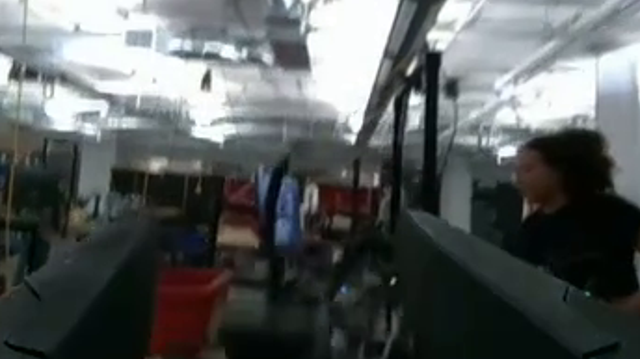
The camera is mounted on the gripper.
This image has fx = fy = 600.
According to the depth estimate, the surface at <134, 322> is 0.08 metres from the camera.
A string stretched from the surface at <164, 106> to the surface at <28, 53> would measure 1.39 metres.
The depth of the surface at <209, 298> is 2.17 metres.
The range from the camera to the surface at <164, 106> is 5.69 metres.
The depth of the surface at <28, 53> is 5.31 metres.
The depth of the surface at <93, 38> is 5.40 metres.
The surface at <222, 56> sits 5.56 metres from the camera.
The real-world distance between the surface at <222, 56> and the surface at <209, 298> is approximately 3.78 metres.
